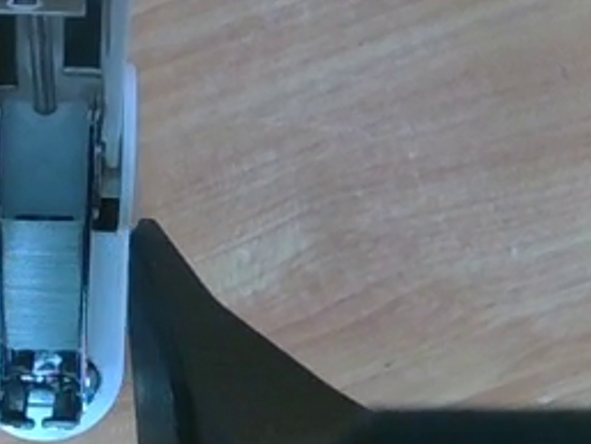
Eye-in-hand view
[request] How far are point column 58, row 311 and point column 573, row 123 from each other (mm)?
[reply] As the crow flies, point column 58, row 311 to point column 573, row 123 is 93 millimeters.
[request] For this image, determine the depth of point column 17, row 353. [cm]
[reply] Along the camera's viewing axis, point column 17, row 353 is 15.7 centimeters out.
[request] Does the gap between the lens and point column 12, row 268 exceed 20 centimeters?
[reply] no
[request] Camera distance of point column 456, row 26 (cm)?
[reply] The distance from the camera to point column 456, row 26 is 17.2 centimeters.
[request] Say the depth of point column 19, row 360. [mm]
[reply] Measured from the camera, point column 19, row 360 is 158 millimeters away.
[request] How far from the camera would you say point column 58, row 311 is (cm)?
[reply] Along the camera's viewing axis, point column 58, row 311 is 15.6 centimeters out.
